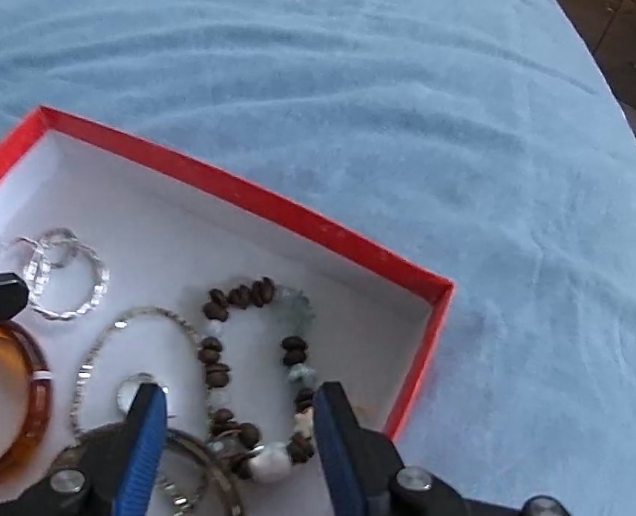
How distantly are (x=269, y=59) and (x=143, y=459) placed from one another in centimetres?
24.9

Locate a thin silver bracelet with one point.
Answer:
(98, 355)

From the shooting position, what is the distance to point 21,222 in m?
0.191

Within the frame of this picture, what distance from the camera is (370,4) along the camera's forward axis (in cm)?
33.3

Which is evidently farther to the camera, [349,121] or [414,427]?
[349,121]

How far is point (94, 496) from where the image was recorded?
2.61 inches

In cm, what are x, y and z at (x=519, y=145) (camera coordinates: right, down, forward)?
(12.6, -6.9, 25.7)

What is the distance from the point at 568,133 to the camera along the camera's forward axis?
0.932ft

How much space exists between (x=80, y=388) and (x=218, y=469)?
0.066m

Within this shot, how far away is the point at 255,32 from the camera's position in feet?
0.935

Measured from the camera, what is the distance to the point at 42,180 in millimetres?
203

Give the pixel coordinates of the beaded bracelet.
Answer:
[246,296]

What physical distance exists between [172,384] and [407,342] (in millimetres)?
92

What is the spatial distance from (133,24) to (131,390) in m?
0.263

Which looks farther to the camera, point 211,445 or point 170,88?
point 170,88

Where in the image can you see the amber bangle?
[30, 365]

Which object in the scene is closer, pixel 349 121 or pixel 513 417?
pixel 513 417

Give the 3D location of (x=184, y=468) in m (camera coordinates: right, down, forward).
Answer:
(-0.047, 0.077, 0.148)

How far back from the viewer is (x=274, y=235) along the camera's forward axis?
7.19 inches

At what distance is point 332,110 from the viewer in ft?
0.812
